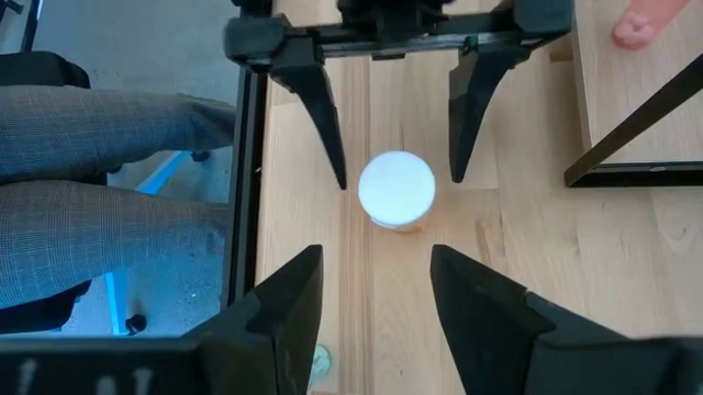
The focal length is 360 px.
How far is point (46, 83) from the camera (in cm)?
67.2
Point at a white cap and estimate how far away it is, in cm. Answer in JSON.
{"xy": [397, 181], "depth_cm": 21.3}
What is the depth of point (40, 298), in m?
0.567
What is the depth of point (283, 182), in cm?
30.4
